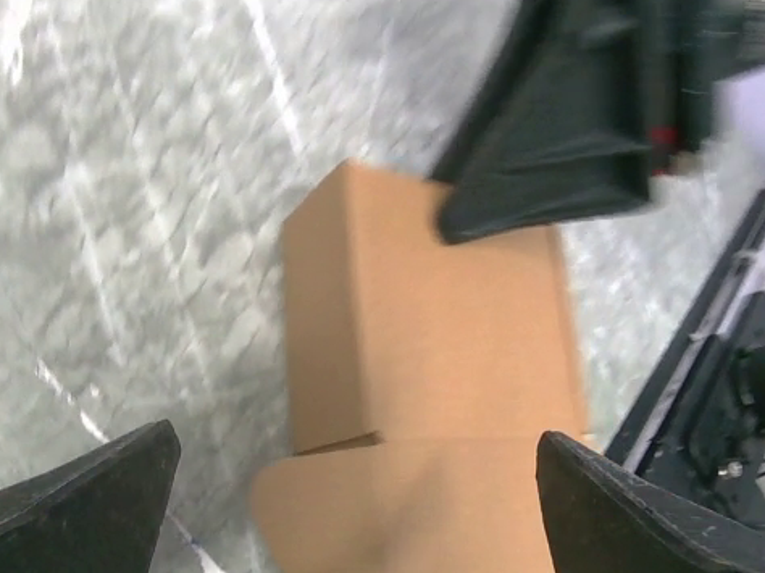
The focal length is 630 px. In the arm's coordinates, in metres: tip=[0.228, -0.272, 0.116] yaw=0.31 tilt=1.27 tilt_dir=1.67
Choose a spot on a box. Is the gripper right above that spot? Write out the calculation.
Box: pixel (413, 333)
Going straight down, the gripper lands at: (206, 490)
Offset right in the image ≈ 0.048 m
Offset up in the image ≈ 0.053 m
Image right, in the arm's axes = (cos(yaw), sin(yaw)) = (cos(0.31), sin(0.31)) = (0.952, 0.305)
Image up, in the arm's axes = (-sin(yaw), cos(yaw)) = (-0.305, 0.952)
Move = offset right · image right + offset up · image up = 0.048 · (0.952, 0.305) + 0.053 · (-0.305, 0.952) = (0.030, 0.065) m
New position = tip + move = (0.228, -0.272) + (0.030, 0.065) = (0.258, -0.207) m
Length of the move = √(0.030² + 0.065²) = 0.072 m
Lined up (within 0.02 m)? 0.072 ≥ 0.02, so no
